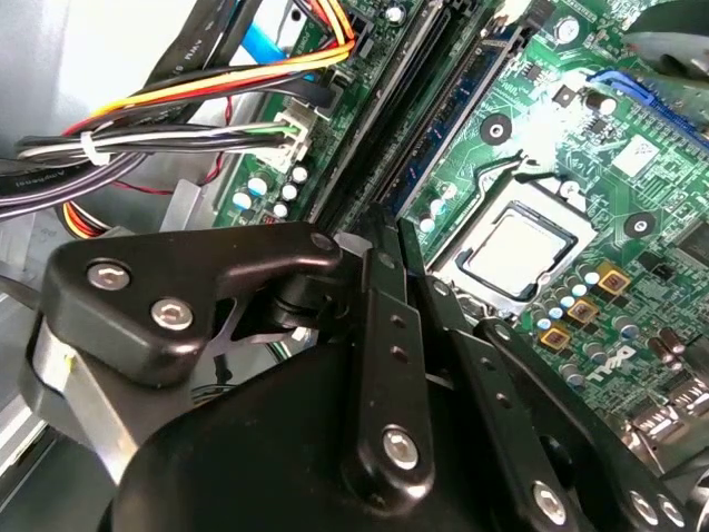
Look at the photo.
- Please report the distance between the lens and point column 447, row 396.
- Around 92 mm.
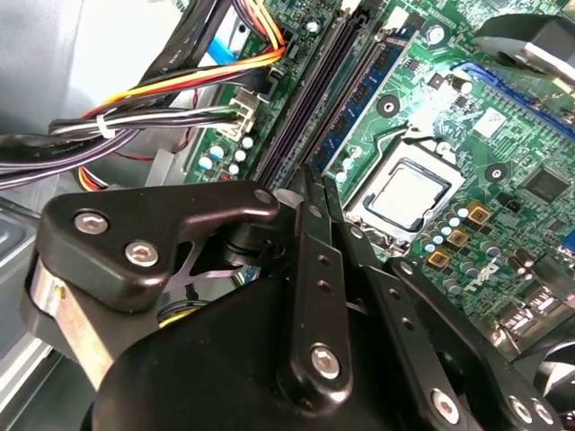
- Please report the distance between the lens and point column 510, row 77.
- Around 144 mm.
